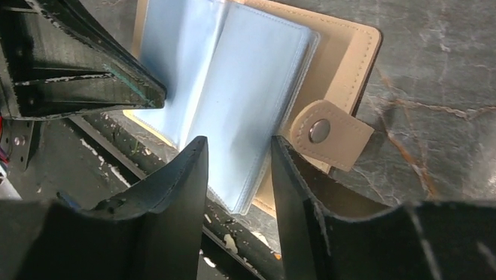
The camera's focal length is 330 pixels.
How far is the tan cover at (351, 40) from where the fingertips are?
2.7in.
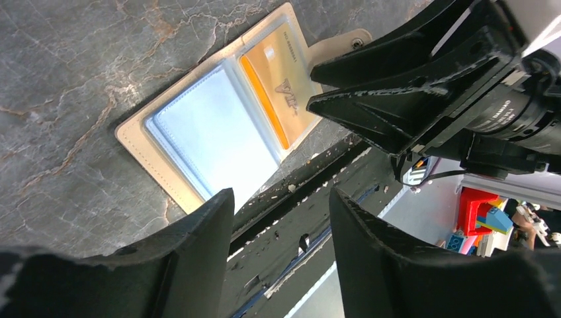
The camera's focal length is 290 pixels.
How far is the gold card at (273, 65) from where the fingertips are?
4.3in.
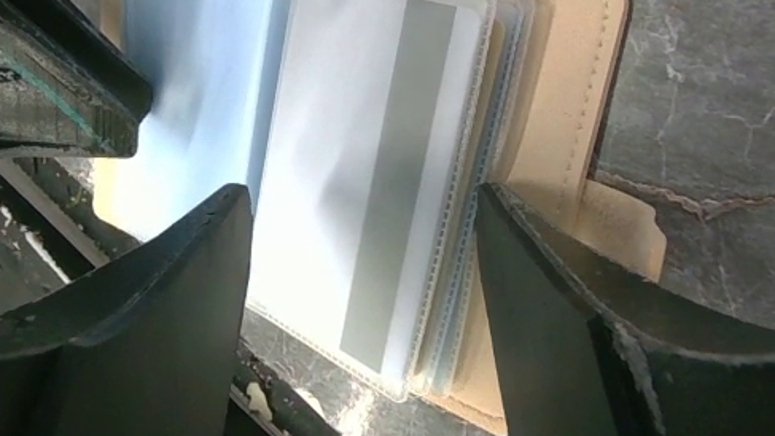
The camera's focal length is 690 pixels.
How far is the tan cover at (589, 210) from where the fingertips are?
1.9in.
